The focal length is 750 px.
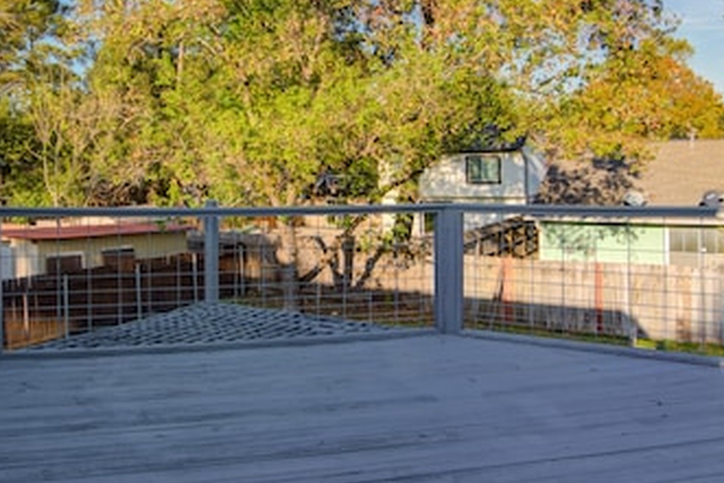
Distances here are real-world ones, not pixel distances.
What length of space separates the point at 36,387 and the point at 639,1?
15751 millimetres

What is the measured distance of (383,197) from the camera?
580 inches

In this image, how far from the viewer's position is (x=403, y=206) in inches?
172

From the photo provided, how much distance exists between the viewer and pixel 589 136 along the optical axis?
48.7 feet

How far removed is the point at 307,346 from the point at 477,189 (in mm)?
16480

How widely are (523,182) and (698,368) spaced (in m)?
16.7

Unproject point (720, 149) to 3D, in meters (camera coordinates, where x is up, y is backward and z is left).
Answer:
(2.52, -21.01, -9.44)

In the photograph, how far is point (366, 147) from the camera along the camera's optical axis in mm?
13308

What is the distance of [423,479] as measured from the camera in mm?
2530

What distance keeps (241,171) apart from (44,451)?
36.2 feet

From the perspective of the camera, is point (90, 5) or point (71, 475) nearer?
point (71, 475)

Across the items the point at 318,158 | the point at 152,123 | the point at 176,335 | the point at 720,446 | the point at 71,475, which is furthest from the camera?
the point at 152,123

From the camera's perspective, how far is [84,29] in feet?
51.2

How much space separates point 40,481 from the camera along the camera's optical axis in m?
2.40

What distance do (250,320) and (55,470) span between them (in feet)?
8.68

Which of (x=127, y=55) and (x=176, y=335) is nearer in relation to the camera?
(x=176, y=335)

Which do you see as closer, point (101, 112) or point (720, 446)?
point (720, 446)

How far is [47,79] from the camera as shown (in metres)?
17.2

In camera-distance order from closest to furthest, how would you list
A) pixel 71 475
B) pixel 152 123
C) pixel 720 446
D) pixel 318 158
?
pixel 71 475, pixel 720 446, pixel 318 158, pixel 152 123

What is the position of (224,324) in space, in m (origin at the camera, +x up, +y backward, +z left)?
(-0.55, -4.93, 0.92)

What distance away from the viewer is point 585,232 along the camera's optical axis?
17.3 m

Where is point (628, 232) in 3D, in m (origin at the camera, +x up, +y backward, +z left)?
(0.24, -16.79, -5.62)

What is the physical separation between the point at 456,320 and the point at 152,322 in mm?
2122
